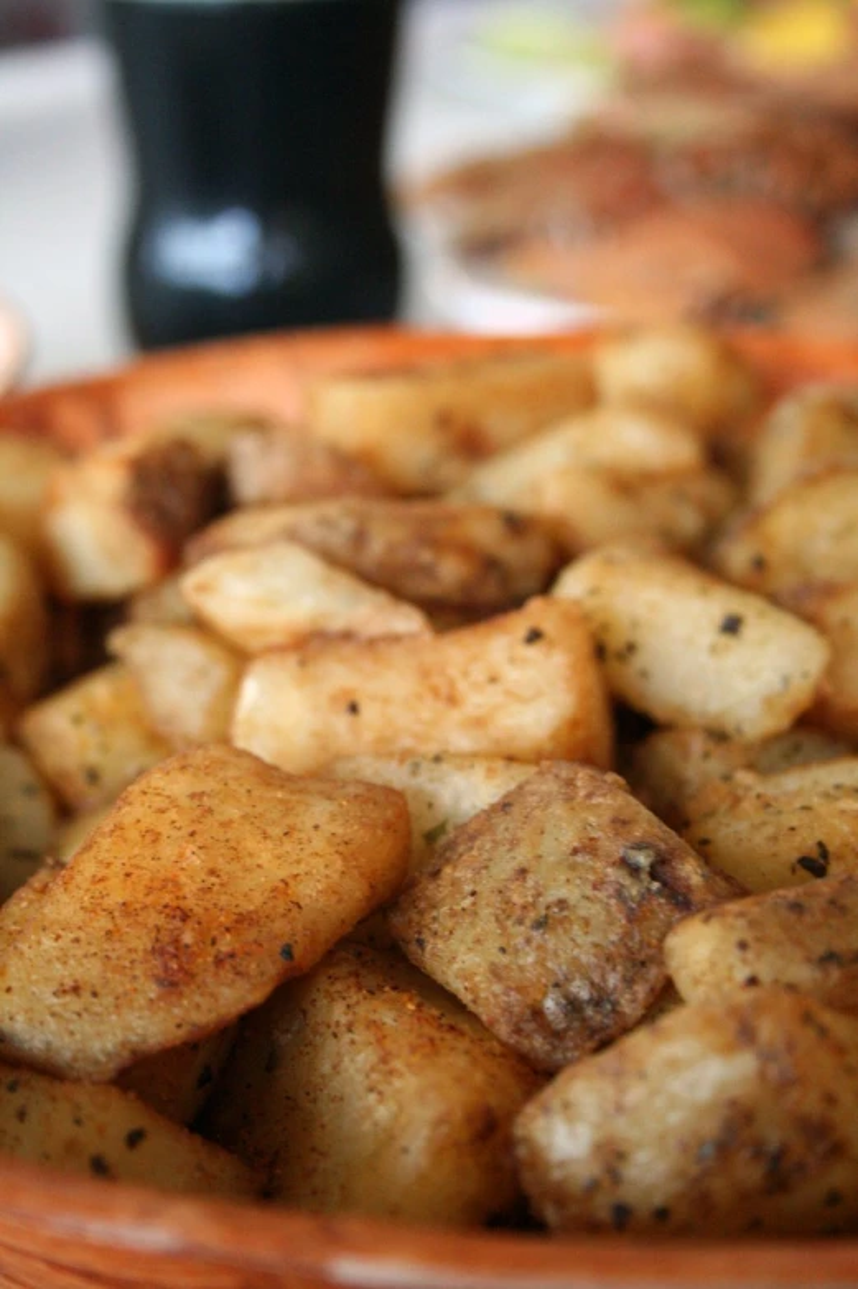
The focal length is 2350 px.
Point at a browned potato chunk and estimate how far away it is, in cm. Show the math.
Pixel: (433, 695)
Opposite edges: (236, 711), (601, 682)
Size in pixels = sqrt((601 - 236)^2 + (711 - 682)^2) = 366 px
Actual size: about 4.2 cm
Depth = focal length * actual size / size in pixels = 2350 * 4.2 / 366 = 27.0 cm
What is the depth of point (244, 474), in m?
0.318
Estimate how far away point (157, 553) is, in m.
0.310
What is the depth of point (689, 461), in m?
0.320
